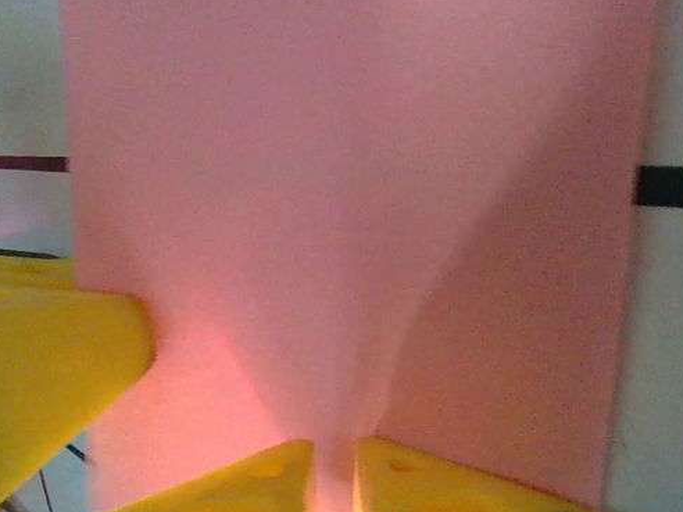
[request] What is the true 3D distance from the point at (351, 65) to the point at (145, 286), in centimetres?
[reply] 7.1cm.
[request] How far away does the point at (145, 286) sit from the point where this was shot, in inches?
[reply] 4.7in.
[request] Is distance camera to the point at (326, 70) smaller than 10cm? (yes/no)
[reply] Yes.
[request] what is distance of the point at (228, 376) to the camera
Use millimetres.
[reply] 109mm.
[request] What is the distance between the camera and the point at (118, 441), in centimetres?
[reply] 15.0cm.
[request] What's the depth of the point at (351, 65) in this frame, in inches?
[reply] 2.9in.
